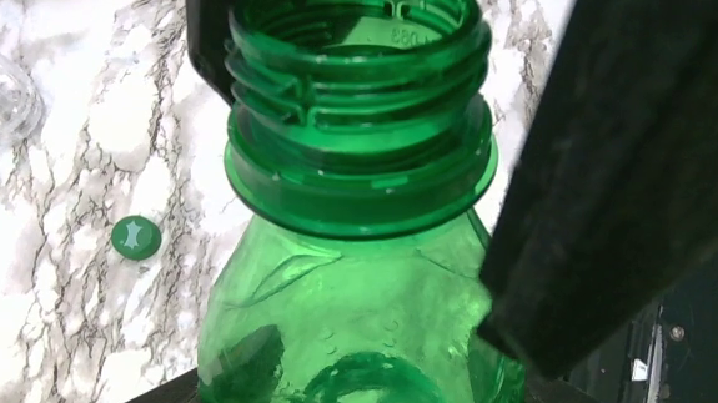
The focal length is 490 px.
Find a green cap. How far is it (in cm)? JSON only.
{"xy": [135, 235], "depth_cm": 33.0}
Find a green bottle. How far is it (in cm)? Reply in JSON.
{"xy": [357, 399], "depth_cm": 7.3}
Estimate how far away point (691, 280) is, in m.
0.382
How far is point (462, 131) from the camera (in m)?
0.065
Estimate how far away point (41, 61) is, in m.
0.362
